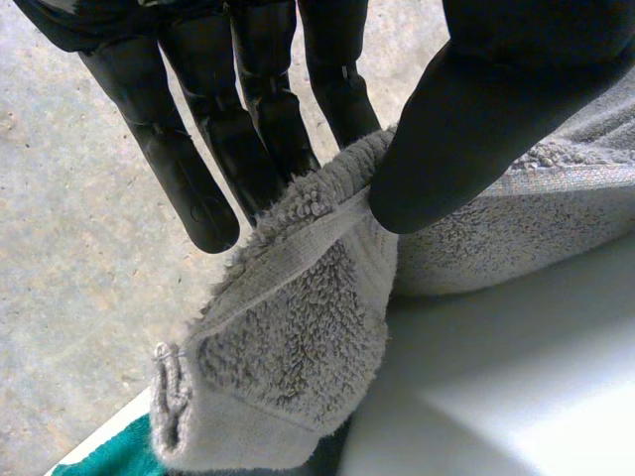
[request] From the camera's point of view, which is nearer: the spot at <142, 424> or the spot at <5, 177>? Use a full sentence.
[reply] The nearer to the camera, of the spot at <142, 424> and the spot at <5, 177>, is the spot at <142, 424>.
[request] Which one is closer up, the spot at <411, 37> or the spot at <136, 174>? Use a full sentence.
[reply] Of the spot at <411, 37> and the spot at <136, 174>, the lower depth value goes to the spot at <136, 174>.
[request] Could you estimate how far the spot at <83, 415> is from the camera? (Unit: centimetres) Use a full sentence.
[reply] The spot at <83, 415> appears at a camera distance of 56.8 centimetres.
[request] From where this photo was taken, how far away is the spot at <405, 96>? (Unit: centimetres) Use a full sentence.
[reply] Measured from the camera, the spot at <405, 96> is 73.8 centimetres away.
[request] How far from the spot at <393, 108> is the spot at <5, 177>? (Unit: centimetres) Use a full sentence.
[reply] Measured point to point, the spot at <5, 177> and the spot at <393, 108> are 62.2 centimetres apart.
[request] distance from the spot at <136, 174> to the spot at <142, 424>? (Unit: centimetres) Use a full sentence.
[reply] Measured in 3D, the distance from the spot at <136, 174> to the spot at <142, 424> is 39.3 centimetres.
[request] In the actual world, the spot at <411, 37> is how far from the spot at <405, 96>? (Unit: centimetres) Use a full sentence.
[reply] From the spot at <411, 37> to the spot at <405, 96> it is 11.5 centimetres.
